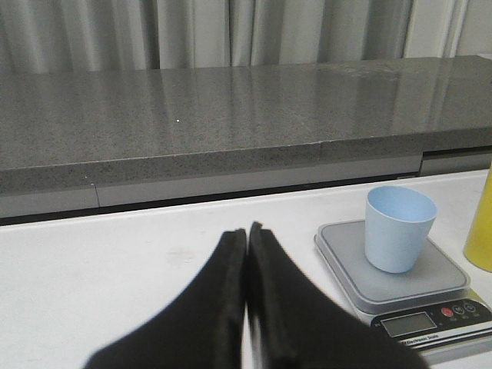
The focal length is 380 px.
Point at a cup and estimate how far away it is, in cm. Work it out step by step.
Position in the image: (397, 246)
Opposite edges: (398, 272), (402, 186)
Size in the image = √((402 - 398)² + (272 - 186)²) = 86 px
True size ≈ 10.1 cm
Depth = focal length · true size / size in the image = 380 · 10.1 / 86 = 44.6 cm
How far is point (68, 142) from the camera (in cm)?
64.3
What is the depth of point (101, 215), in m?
0.616
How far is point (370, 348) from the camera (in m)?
0.061
